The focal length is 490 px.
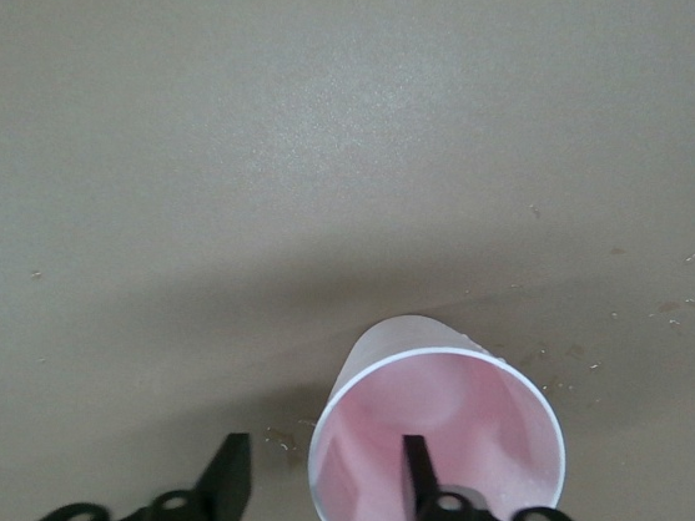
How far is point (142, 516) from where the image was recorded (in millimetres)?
116

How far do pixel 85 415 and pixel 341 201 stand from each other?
15.4 centimetres

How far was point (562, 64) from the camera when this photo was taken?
204mm

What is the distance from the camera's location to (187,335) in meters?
0.218

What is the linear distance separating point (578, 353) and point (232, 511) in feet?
0.539

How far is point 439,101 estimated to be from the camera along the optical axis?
205 millimetres

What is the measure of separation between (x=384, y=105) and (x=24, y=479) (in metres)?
0.240

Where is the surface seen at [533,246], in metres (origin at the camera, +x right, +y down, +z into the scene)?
(0.082, -0.006, 0.213)

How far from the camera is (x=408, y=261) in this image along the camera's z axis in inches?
8.42

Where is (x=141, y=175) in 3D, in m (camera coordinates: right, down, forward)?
(-0.088, -0.036, 0.209)

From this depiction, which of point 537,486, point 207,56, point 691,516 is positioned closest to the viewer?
point 537,486

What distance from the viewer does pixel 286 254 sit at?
21.3 centimetres

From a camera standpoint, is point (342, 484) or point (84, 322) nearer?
point (342, 484)

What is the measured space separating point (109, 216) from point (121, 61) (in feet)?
0.211

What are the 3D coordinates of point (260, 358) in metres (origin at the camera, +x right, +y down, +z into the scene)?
(-0.040, 0.045, 0.219)

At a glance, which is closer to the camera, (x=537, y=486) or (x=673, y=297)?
(x=537, y=486)

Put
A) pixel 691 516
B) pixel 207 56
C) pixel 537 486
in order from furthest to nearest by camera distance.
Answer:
pixel 691 516, pixel 207 56, pixel 537 486

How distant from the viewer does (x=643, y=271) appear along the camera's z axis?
0.215m

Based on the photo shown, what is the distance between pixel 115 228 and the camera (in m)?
0.212

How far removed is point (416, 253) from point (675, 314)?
0.124 metres

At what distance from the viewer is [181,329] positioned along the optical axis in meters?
0.217

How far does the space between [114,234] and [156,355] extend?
5.7 centimetres

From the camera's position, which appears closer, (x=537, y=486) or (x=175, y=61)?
(x=537, y=486)
